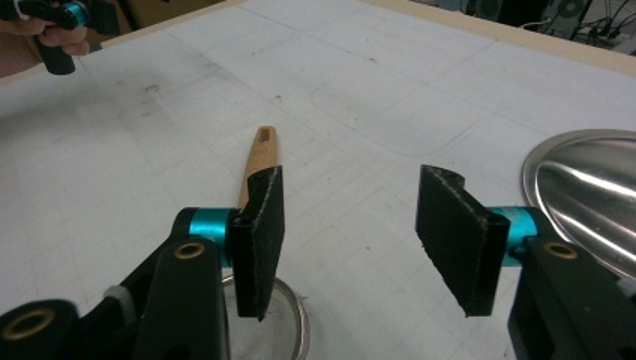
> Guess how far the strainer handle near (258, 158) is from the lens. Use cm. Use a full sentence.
Relative to the camera, the strainer handle near (258, 158) sits at a depth of 24.2 centimetres.
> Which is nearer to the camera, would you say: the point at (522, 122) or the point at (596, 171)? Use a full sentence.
From the camera's viewpoint, the closer of the point at (522, 122) and the point at (596, 171) is the point at (596, 171).
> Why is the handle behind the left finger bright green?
It isn't green; the handle is light brown and looks wooden.
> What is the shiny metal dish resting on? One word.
Table
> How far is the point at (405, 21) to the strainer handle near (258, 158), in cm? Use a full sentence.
The segment joining the point at (405, 21) and the strainer handle near (258, 158) has a length of 31.5 centimetres.
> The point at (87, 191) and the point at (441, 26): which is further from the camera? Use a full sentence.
Given the point at (87, 191) and the point at (441, 26), the farther one from the lens is the point at (441, 26).
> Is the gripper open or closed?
It is open.
